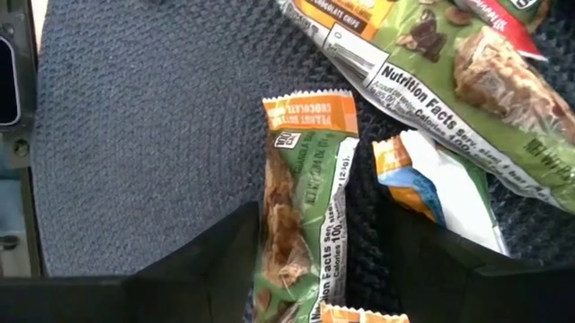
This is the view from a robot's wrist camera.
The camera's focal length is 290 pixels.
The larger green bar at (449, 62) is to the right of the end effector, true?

yes

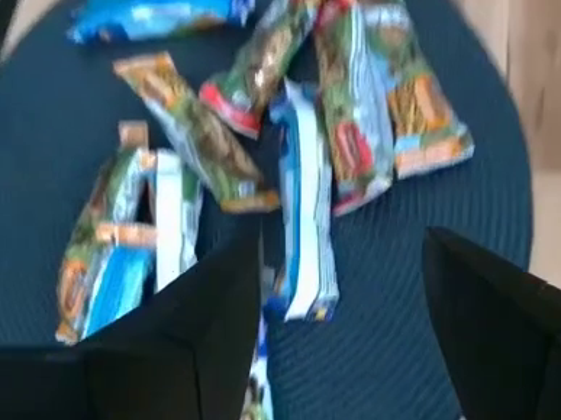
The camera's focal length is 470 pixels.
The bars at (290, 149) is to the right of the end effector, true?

no

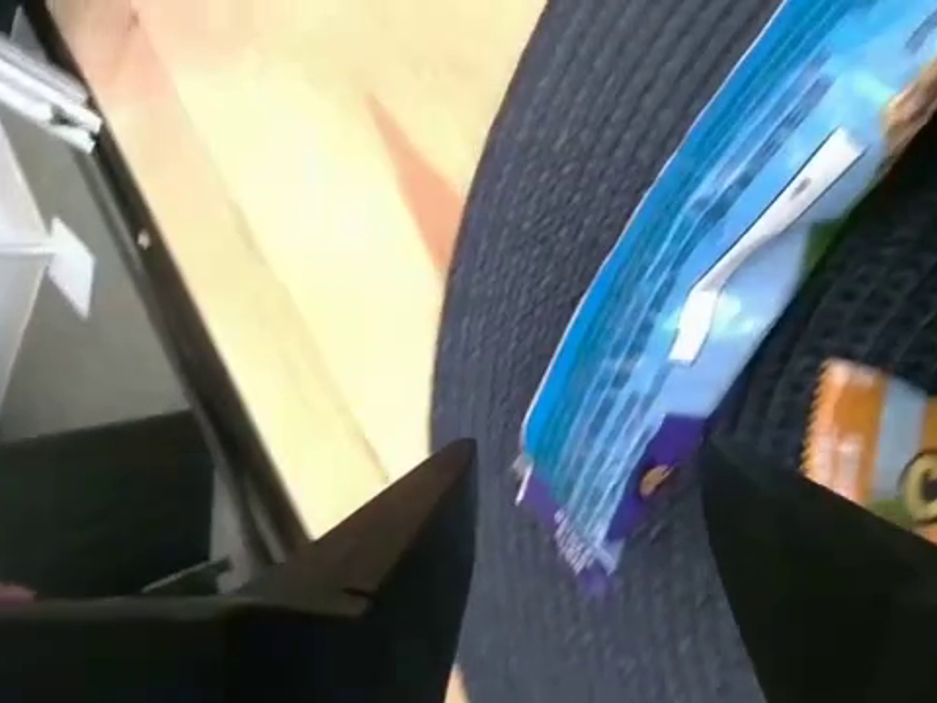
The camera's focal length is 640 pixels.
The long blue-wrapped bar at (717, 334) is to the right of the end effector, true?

yes

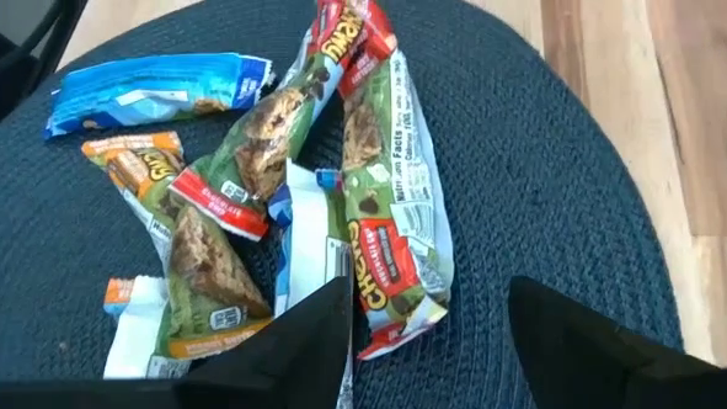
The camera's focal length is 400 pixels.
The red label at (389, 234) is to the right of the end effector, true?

no

